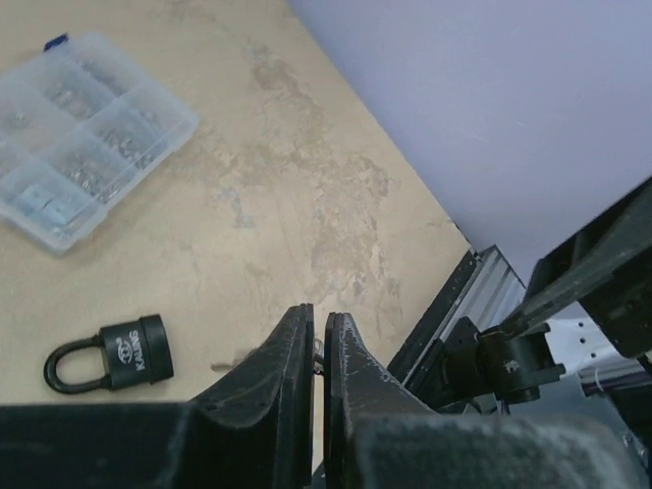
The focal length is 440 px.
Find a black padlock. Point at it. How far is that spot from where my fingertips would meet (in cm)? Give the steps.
Where the fingertips would meet: at (323, 320), depth ≈ 14.8 cm
Black padlock: at (131, 341), depth ≈ 35.6 cm
Forward = object depth - fingertip depth = 35.6 - 14.8 = 20.8 cm
Right of the fingertips ≈ -16.8 cm
Down from the fingertips ≈ 5.2 cm
Straight-line distance = √(forward² + right² + down²) = √(20.8² + (-16.8)² + 5.2²) = 27.2 cm
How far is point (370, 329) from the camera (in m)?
0.551
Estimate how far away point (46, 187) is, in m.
0.349
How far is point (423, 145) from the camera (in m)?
0.774
